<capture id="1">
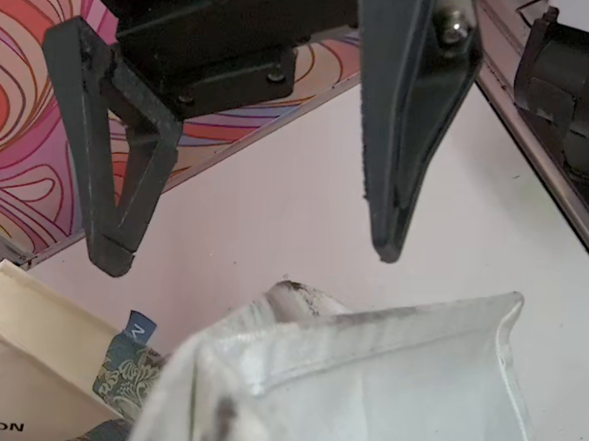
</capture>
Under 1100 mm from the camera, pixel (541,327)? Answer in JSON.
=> {"value": true}
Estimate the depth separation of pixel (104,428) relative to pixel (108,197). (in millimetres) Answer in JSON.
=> {"value_mm": 333}
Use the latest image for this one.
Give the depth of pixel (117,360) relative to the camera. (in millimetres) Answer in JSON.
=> {"value_mm": 536}
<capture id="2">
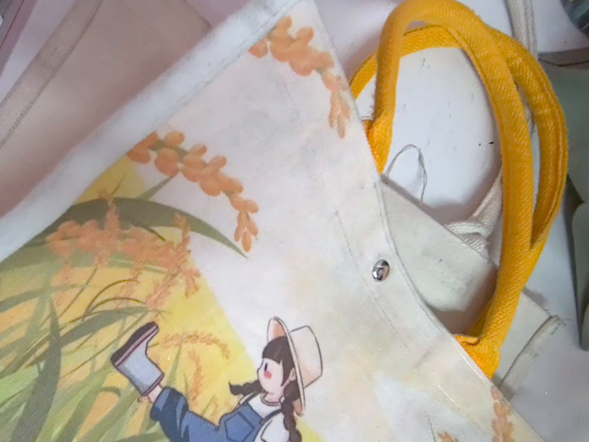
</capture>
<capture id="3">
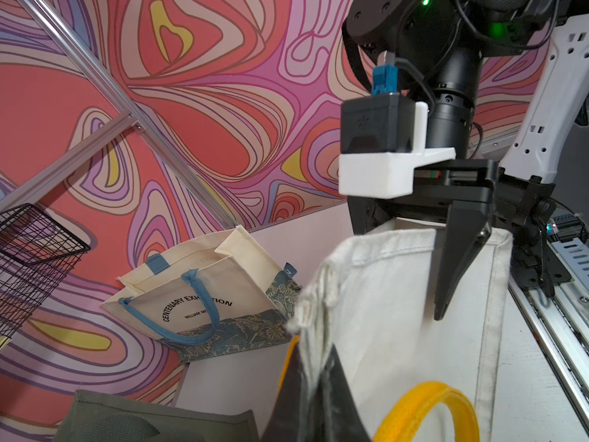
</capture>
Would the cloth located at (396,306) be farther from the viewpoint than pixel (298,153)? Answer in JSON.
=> {"value": false}
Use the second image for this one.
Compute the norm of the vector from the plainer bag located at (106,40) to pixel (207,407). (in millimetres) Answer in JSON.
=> {"value_mm": 191}
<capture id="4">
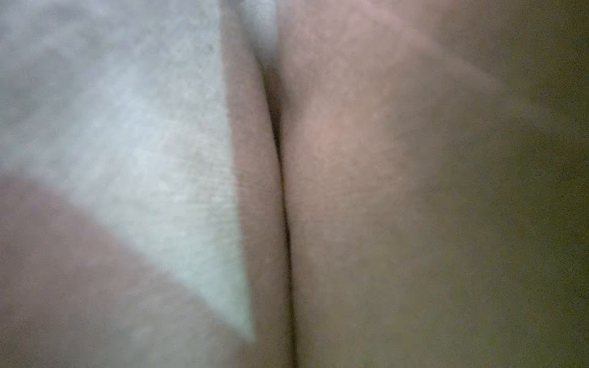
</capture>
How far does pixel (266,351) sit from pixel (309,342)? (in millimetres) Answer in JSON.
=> {"value_mm": 13}
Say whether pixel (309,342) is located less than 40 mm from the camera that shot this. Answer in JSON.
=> {"value": false}
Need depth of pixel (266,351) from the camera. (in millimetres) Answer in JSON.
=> {"value_mm": 58}
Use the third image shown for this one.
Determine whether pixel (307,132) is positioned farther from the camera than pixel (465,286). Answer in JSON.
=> {"value": true}
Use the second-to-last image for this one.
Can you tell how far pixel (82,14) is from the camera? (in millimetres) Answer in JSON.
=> {"value_mm": 573}
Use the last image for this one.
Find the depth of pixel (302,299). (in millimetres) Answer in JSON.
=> {"value_mm": 68}
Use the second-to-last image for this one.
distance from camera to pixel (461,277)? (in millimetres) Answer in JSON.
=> {"value_mm": 179}
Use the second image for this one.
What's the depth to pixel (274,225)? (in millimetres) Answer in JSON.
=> {"value_mm": 220}
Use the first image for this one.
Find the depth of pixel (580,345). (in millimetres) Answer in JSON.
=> {"value_mm": 473}
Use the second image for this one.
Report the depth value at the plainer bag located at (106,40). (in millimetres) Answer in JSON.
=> {"value_mm": 214}
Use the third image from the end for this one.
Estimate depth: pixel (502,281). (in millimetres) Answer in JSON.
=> {"value_mm": 308}
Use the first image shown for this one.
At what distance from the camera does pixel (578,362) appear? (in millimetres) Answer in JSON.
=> {"value_mm": 468}
